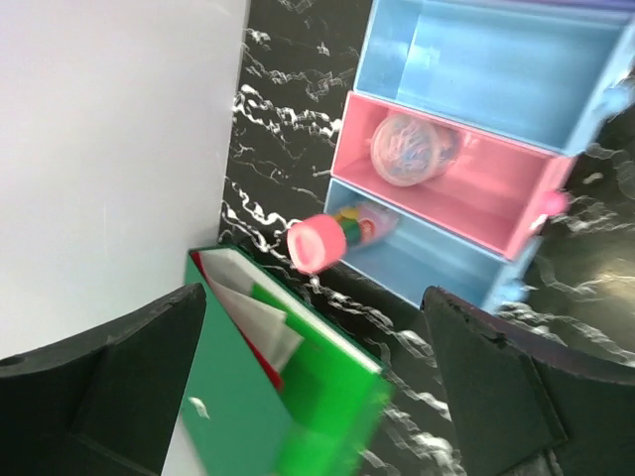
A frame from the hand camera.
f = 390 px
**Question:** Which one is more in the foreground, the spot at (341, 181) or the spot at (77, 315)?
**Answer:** the spot at (341, 181)

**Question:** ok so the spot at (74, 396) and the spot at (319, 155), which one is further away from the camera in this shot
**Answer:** the spot at (319, 155)

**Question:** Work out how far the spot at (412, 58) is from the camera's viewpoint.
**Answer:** 34.5 cm

